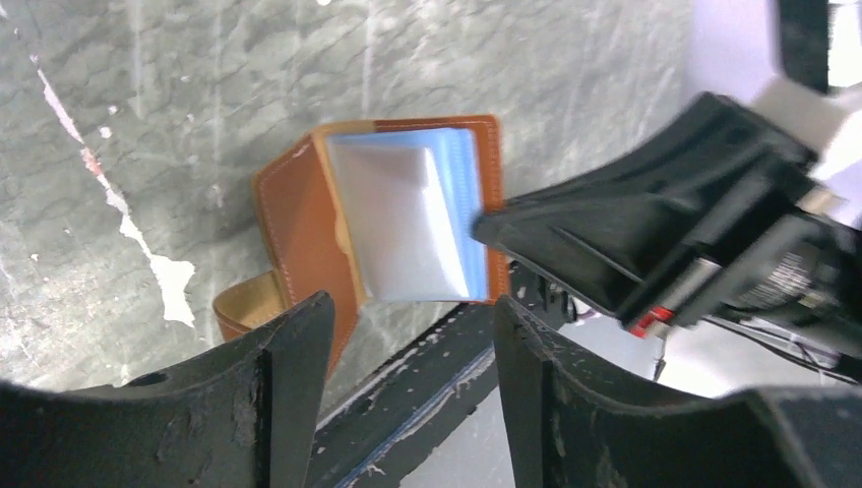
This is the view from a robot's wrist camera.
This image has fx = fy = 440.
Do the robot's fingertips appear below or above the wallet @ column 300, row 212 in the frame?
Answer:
below
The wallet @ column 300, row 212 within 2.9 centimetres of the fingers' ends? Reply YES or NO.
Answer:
NO
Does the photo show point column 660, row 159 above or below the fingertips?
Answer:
above
